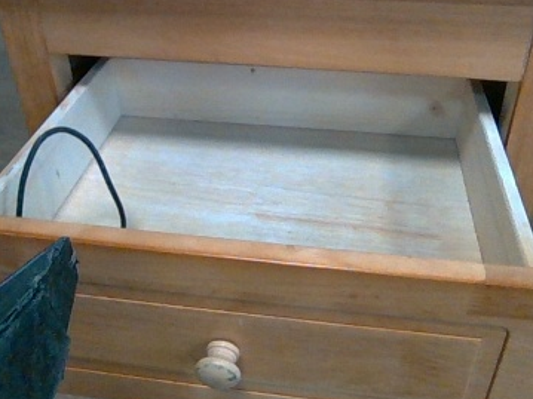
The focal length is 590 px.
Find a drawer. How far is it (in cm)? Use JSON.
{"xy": [327, 223], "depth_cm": 46.7}
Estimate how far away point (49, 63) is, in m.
0.486
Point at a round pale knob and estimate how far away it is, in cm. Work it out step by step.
Pixel: (218, 371)
Opposite edges: (196, 365), (236, 365)
Size in the image = 236 - 196 = 40 px
Physical size: about 2.1 cm
Depth = focal length * physical size / size in the image = 590 * 2.1 / 40 = 31.0 cm
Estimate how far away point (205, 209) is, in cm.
48.1
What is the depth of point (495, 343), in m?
0.300
